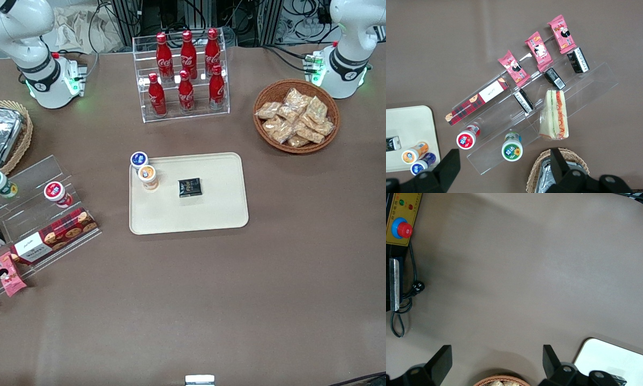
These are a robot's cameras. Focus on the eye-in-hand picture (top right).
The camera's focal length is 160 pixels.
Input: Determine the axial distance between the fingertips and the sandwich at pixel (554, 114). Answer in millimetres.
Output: Approximately 250mm.
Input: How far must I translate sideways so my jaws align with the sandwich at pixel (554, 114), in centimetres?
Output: Right 11.0cm.
